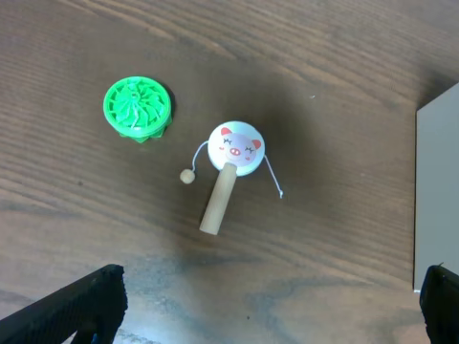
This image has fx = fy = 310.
Putting the pig-faced rattle drum into the spot the green round toy currently occupies means moving it which way in the image, right or left?
Answer:
left
The gripper is over the green round toy and must go to the pig-faced rattle drum. Which way across the image should it move, right or left?
Answer:
right
